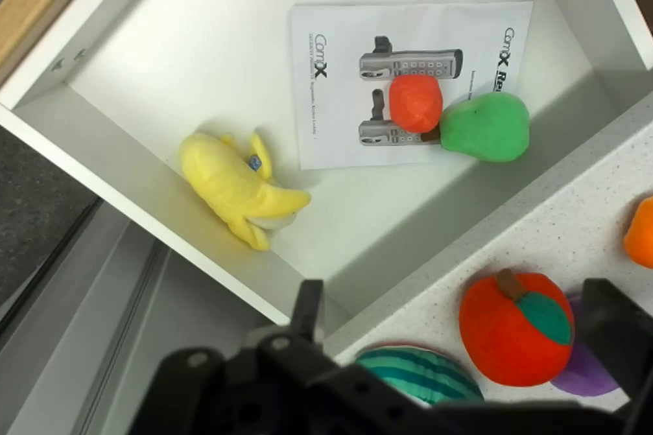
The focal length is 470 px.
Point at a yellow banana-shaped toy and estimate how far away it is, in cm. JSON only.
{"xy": [245, 183], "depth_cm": 42.7}
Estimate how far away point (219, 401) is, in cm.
10.7
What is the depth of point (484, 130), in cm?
42.6
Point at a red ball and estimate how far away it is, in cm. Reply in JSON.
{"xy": [416, 102], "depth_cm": 41.3}
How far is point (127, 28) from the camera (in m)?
0.40
